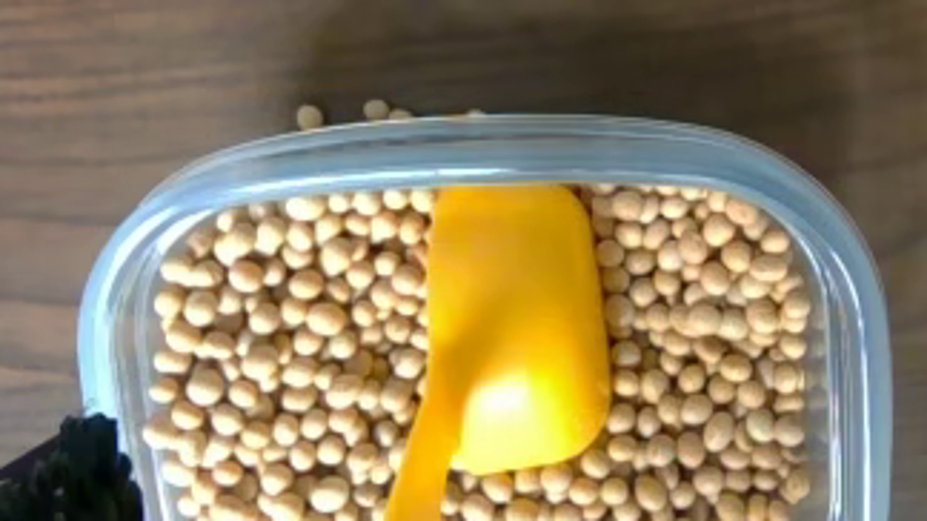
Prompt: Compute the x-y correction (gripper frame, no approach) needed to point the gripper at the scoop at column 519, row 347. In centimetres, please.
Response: left 0.9 / down 4.1

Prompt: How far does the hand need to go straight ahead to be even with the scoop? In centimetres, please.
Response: 7.6

